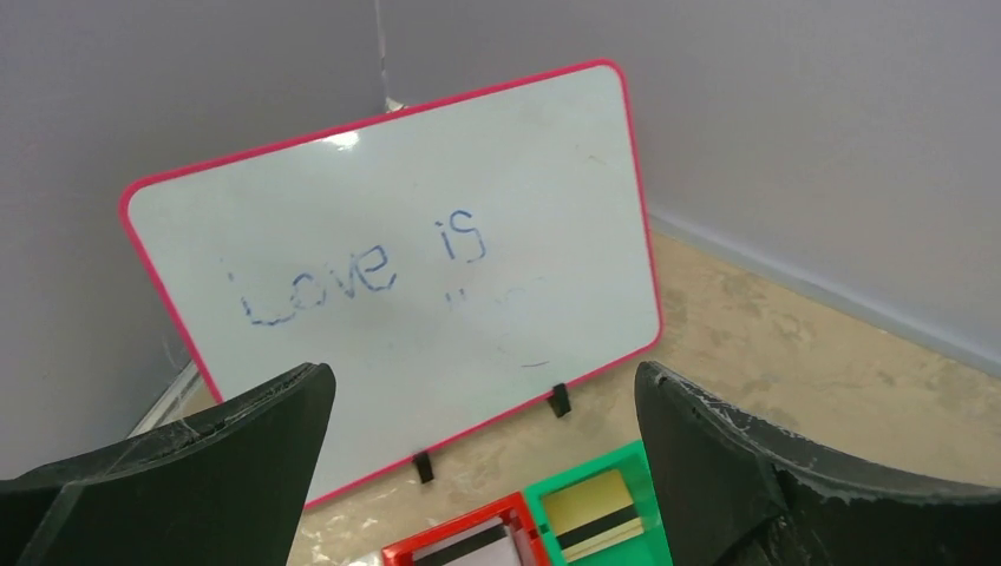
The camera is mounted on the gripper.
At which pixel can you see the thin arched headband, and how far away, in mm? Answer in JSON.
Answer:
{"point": null, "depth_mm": null}
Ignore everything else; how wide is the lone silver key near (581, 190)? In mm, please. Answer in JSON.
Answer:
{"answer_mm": null}
